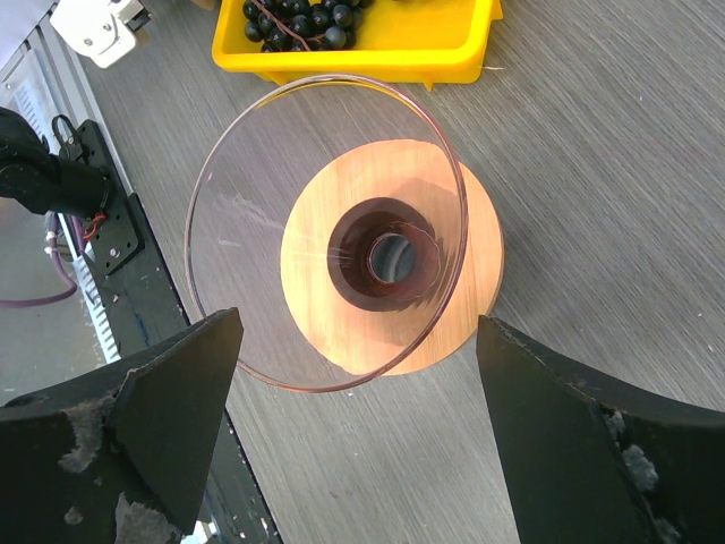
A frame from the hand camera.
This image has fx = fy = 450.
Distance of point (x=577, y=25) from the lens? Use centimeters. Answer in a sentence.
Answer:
Relative to the camera, point (x=577, y=25) sits at a depth of 33 cm.
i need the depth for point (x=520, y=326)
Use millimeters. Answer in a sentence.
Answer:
The z-distance from the camera to point (x=520, y=326) is 329 mm.
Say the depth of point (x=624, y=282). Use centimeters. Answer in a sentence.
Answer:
From where the picture was taken, point (x=624, y=282) is about 30 cm away.
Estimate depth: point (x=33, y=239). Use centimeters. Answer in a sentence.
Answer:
Seen from the camera, point (x=33, y=239) lies at a depth of 59 cm.
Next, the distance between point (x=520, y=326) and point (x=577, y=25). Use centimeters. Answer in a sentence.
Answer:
From point (x=520, y=326) to point (x=577, y=25) it is 23 cm.
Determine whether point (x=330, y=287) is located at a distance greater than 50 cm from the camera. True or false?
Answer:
false
